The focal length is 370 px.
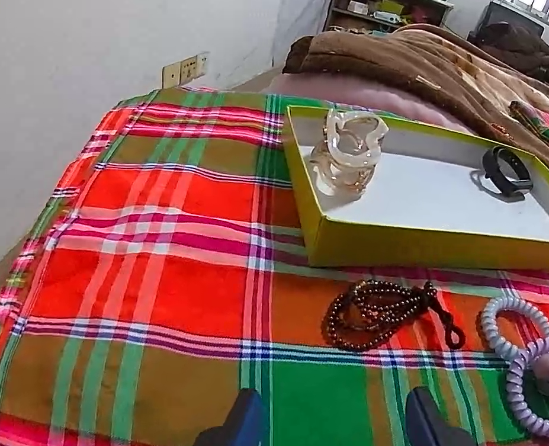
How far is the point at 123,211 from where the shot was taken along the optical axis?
21.3cm

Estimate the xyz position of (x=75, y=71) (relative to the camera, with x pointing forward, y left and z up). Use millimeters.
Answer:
(765, 506, 404)

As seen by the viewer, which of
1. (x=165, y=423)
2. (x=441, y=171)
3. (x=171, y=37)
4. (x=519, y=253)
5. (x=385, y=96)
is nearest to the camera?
(x=165, y=423)

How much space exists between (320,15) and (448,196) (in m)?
2.192

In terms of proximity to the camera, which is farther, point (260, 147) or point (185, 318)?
point (260, 147)

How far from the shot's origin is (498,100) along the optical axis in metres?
0.777

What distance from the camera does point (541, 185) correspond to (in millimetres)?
318

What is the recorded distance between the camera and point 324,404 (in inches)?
5.43

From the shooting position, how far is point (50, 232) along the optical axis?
197 millimetres

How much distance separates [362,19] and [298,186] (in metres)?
2.374

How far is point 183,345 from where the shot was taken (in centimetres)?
15.1

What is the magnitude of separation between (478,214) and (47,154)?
918mm

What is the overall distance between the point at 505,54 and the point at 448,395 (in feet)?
7.929

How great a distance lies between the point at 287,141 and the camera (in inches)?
10.48

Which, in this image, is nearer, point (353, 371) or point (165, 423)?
point (165, 423)

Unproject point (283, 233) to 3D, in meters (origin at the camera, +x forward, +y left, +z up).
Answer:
(0.216, -0.006, -0.006)

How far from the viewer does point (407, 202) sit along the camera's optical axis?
0.259m

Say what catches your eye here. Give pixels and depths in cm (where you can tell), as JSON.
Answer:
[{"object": "black band", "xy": [507, 173]}, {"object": "yellow-green tray", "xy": [450, 250], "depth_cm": 19.7}, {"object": "brown blanket", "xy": [445, 73], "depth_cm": 59.6}, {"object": "brown bead bracelet", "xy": [376, 310]}]
